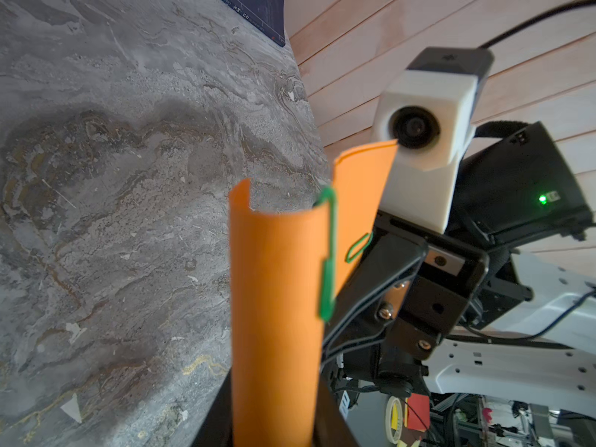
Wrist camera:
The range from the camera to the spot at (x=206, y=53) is 30.9 centimetres.
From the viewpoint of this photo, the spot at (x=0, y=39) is 15.2 centimetres away.
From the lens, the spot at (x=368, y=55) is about 52.6 centimetres away.
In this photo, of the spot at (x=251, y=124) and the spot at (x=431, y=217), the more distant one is the spot at (x=251, y=124).
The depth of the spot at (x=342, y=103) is 57.6 centimetres.
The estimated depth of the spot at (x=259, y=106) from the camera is 38.4 centimetres.
